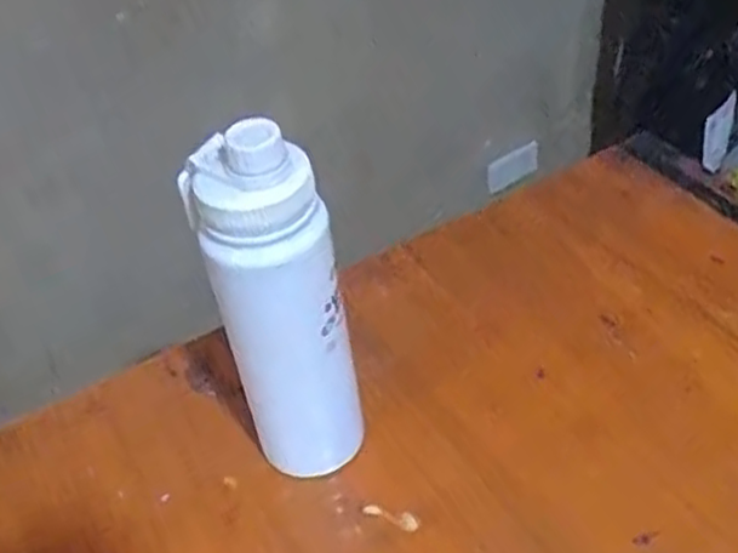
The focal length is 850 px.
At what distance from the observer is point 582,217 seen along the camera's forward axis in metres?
0.834

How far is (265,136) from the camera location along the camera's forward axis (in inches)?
18.91

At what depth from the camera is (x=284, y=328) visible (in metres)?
0.533

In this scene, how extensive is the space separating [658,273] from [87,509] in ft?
1.712

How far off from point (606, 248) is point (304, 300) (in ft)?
1.274

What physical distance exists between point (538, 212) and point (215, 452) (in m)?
0.393

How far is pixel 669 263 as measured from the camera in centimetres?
78.2

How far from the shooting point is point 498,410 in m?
0.672

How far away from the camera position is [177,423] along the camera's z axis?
692mm

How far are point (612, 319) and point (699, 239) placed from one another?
137 mm

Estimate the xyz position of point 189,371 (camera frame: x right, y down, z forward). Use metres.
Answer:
(-0.151, 0.080, 0.719)

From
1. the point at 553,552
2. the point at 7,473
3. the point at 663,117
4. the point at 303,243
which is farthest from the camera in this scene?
the point at 663,117

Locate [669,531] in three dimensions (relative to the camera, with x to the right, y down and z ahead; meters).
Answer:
(0.205, 0.174, 0.585)

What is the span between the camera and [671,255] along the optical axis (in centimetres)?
78.9

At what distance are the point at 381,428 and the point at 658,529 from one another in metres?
0.206

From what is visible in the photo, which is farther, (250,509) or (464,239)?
(464,239)

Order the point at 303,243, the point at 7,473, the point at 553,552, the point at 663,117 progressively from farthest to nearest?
1. the point at 663,117
2. the point at 7,473
3. the point at 553,552
4. the point at 303,243

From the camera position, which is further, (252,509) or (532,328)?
(532,328)

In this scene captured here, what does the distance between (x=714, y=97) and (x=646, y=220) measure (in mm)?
1027

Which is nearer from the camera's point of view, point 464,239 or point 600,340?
point 600,340

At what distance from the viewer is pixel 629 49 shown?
6.043 feet

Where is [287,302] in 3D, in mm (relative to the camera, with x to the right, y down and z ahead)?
(-49, 16, 518)

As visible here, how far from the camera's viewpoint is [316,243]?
0.506m
